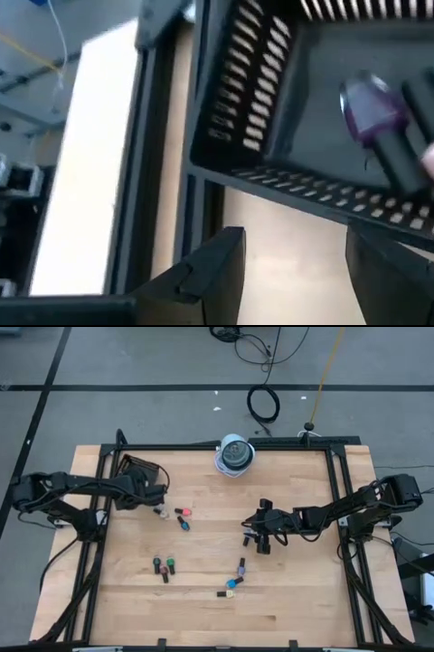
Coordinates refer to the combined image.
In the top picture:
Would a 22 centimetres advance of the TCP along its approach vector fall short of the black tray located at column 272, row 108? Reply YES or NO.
NO
